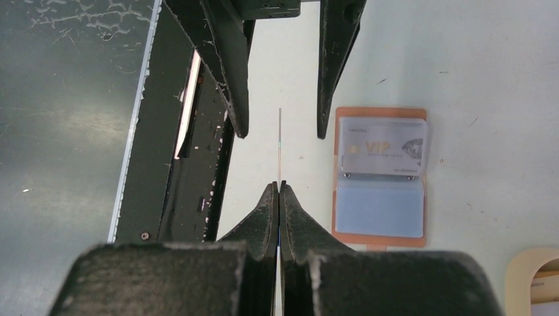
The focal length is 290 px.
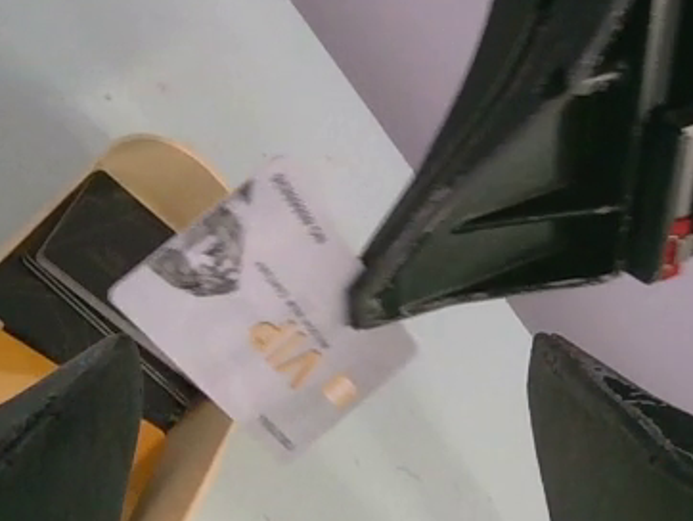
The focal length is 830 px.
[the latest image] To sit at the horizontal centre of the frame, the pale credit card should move right.
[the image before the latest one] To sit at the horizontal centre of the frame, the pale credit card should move left.
